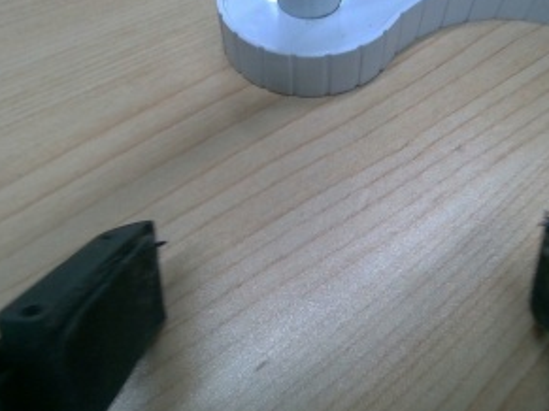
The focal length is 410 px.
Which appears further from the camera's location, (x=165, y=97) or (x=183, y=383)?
(x=165, y=97)

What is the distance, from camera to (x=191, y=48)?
0.456ft

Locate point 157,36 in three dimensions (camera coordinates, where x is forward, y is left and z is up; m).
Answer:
(0.143, 0.039, 0.057)

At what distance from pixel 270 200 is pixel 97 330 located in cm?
5.6

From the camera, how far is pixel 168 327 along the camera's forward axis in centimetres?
9.7

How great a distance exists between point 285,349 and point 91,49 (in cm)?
11.7

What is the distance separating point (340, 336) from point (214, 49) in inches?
3.93

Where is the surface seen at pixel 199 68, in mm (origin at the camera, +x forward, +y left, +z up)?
(135, 24, 44)

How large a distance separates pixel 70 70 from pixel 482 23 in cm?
13.8

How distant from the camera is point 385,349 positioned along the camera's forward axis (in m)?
0.090

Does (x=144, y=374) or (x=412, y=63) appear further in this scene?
(x=412, y=63)

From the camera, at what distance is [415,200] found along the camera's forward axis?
107 mm

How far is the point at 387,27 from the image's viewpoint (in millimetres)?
118

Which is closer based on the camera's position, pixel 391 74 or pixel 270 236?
pixel 270 236

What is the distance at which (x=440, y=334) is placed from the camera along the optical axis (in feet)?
0.298

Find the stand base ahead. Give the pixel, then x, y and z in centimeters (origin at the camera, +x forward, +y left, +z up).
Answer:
[329,63], at (11.7, -1.6, 4.1)

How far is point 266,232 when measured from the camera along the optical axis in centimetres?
10.6

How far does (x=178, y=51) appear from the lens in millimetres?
139
